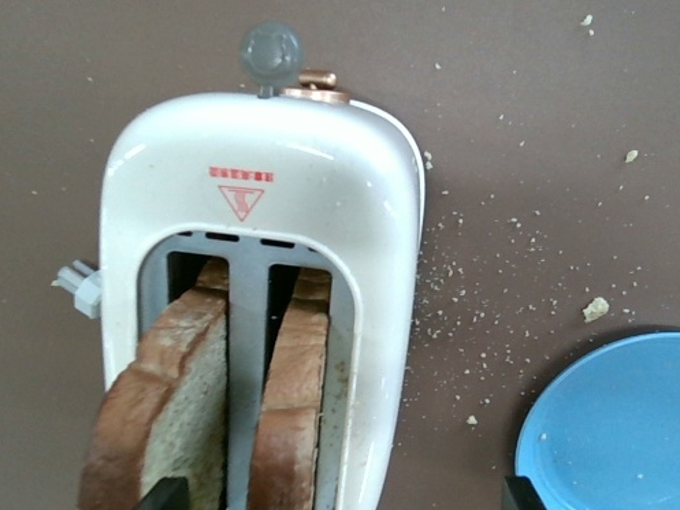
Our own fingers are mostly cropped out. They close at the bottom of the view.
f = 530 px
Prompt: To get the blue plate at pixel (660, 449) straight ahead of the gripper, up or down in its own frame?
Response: Down.

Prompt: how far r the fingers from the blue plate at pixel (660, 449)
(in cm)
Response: 32.4 cm.

